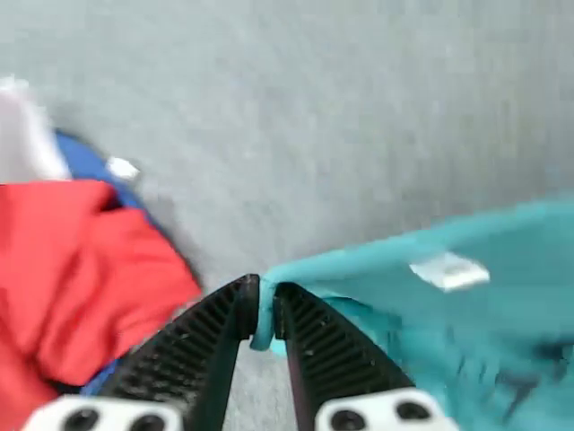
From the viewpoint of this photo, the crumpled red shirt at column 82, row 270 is 0.271 m away.
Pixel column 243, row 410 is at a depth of 0.275 m.
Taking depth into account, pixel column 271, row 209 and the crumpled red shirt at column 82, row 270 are 0.134 m apart.
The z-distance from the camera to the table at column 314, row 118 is 0.304 m.
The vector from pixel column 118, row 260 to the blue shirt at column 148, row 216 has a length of 0.044 m.
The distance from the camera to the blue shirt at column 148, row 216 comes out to 0.308 m.
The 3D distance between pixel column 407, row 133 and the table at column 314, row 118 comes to 0.068 m.
